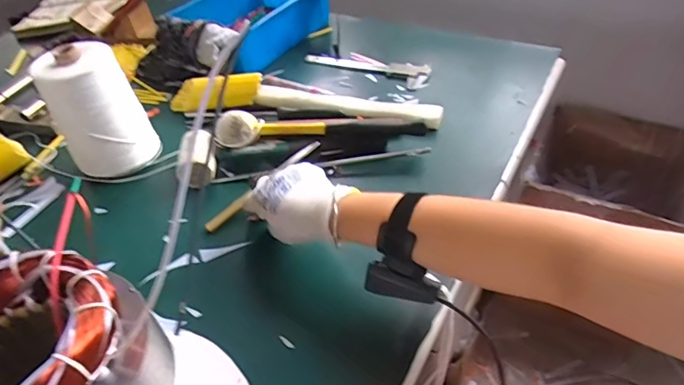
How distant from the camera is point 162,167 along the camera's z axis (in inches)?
25.93

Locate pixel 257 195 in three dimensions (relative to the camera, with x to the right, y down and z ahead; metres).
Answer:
(-0.089, 0.003, 0.494)

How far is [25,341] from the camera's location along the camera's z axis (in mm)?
329

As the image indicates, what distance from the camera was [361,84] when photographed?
81.3 centimetres

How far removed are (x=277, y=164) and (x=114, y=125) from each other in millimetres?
226

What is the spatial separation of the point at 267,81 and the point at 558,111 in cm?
83.8

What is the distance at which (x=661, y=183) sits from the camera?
1245 millimetres

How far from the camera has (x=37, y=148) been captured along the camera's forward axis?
74.5 cm

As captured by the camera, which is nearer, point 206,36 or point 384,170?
point 384,170

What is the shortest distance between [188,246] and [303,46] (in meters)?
0.535

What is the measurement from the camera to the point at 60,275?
0.964 ft

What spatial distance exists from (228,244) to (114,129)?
242mm

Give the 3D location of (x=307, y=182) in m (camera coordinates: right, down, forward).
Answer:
(-0.036, -0.011, 0.485)

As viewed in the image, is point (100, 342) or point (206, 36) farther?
point (206, 36)

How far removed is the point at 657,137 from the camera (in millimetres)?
1163

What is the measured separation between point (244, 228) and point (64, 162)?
35.2 centimetres

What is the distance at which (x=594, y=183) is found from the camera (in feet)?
4.454

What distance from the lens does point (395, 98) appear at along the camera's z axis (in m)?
0.762

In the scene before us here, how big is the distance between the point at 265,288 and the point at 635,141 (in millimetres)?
1113

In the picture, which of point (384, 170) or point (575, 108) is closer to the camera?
point (384, 170)

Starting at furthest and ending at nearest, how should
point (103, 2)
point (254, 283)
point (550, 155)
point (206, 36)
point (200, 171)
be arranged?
point (550, 155), point (103, 2), point (206, 36), point (200, 171), point (254, 283)

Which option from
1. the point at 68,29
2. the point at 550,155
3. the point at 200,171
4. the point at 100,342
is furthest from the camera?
the point at 550,155

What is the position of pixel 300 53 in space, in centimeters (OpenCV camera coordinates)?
(-8.3, -27.9, 93.6)
